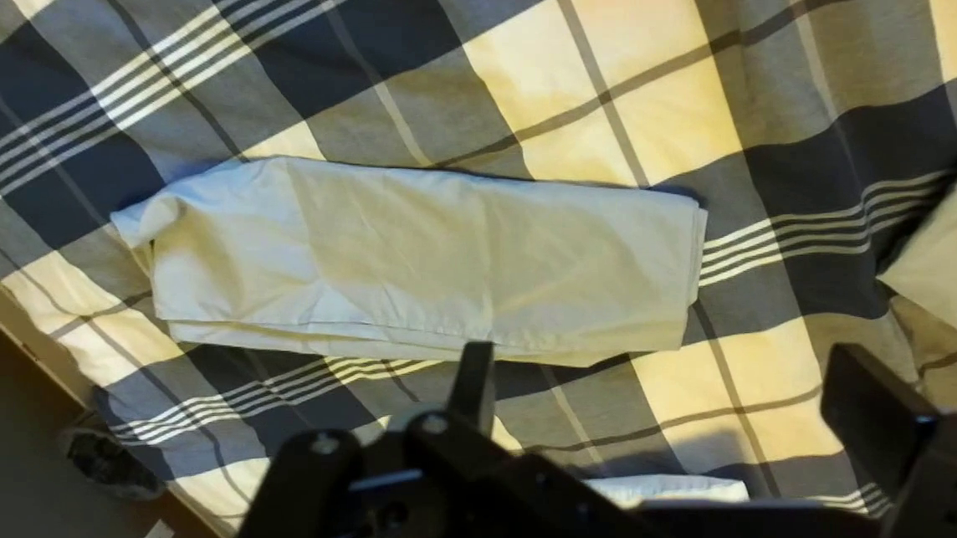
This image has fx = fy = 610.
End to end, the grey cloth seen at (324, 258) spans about 19 inches.
